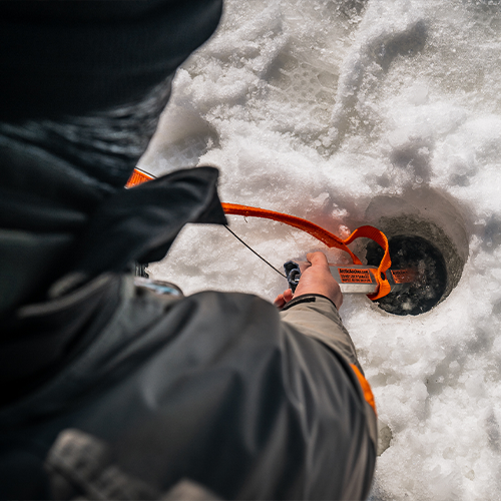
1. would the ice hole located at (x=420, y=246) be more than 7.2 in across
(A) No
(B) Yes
B
